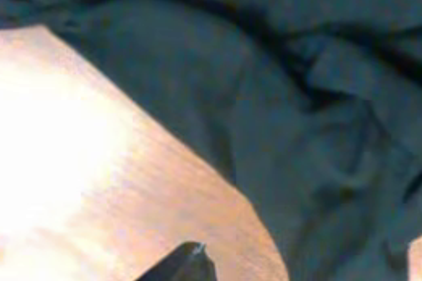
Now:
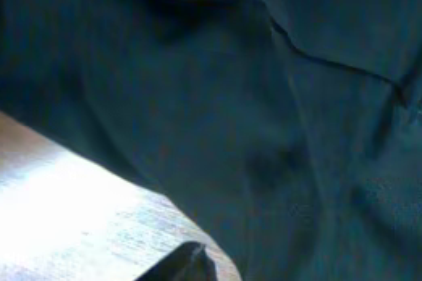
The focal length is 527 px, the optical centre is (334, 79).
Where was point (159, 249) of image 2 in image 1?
[173, 231]
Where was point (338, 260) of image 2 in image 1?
[317, 257]
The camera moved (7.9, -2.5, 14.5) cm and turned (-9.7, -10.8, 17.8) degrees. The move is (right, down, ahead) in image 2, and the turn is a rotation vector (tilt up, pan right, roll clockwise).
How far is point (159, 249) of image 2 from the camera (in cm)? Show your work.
Match in image 1: (173, 231)
Lens distortion: small
Corrected for the turn = (173, 231) rotated by (9.7, 10.8, -17.8) degrees = (316, 160)
Parallax in x = 316 − 159 = 157 px
Pixels from centre = 316 − 334 = -18 px
Depth = (focal length × move right − pixels from centre × move ahead) ÷ parallax = (527 × 7.9 − (-18) × 14.5) ÷ 157 = (4163.3 − (-261)) ÷ 157 = 4424.3 ÷ 157 = 28.2 cm
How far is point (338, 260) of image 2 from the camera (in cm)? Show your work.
Match in image 1: (317, 257)
Lens distortion: small
Corrected for the turn = (317, 257) rotated by (9.7, 10.8, -17.8) degrees = (455, 147)
Parallax in x = 455 − 338 = 117 px
Pixels from centre = 455 − 334 = 121 px
Depth = (focal length × move right − pixels from centre × move ahead) ÷ parallax = (527 × 7.9 − 121 × 14.5) ÷ 117 = (4163.3 − 1754.5) ÷ 117 = 2408.8 ÷ 117 = 20.6 cm
